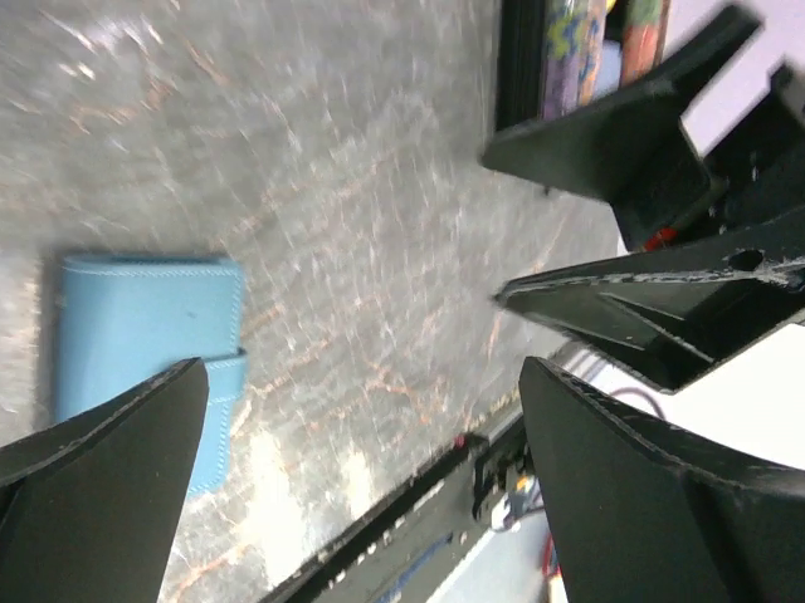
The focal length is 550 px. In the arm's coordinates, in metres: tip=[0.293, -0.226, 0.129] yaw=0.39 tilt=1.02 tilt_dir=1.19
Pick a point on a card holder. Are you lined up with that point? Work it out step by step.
Card holder: pixel (151, 308)
Going straight down, the gripper lands at: (169, 312)
Error right in the picture ≈ -0.007 m
Error up in the picture ≈ 0.003 m
Picture right, in the arm's axes = (cos(yaw), sin(yaw)) = (cos(0.39), sin(0.39)) = (0.925, 0.380)
Picture up, in the arm's axes = (-sin(yaw), cos(yaw)) = (-0.380, 0.925)
Move = error right × picture right + error up × picture up = -0.007 × (0.925, 0.380) + 0.003 × (-0.380, 0.925) = (-0.008, 0.000) m
New position = tip + move = (0.293, -0.226) + (-0.008, 0.000) = (0.285, -0.226) m
Length of the move = √((-0.008)² + 0.000²) = 0.008 m
Lined up (within 0.02 m)? 0.008 < 0.02, so yes
